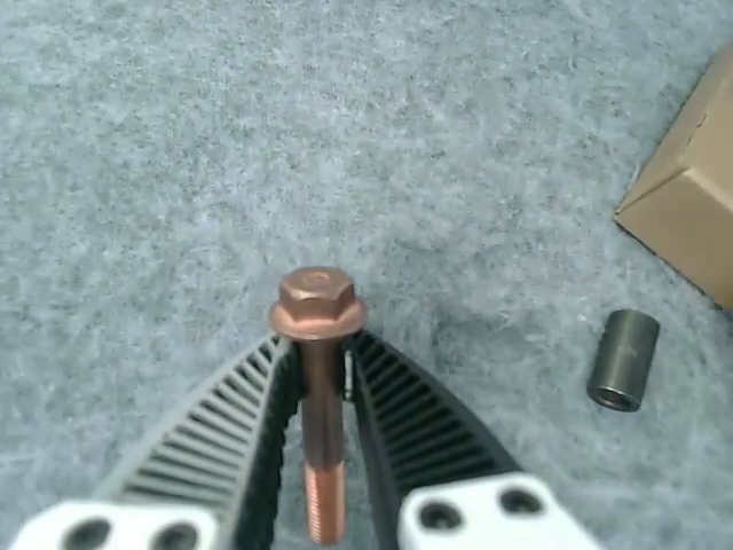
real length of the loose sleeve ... 39 mm
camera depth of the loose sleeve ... 189 mm
